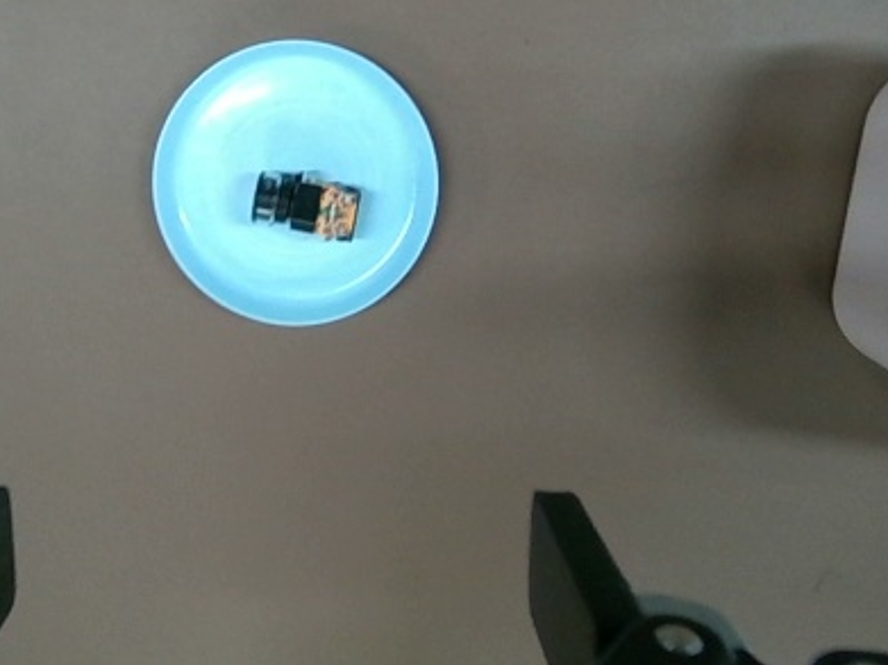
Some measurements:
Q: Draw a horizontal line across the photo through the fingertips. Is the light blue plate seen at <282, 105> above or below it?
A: In the photo, the light blue plate seen at <282, 105> is above the fingertips.
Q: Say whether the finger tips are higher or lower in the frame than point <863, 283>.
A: In the frame, the finger tips appear lower than point <863, 283>.
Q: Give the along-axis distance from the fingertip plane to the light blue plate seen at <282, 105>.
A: About 16.5 in, forward only.
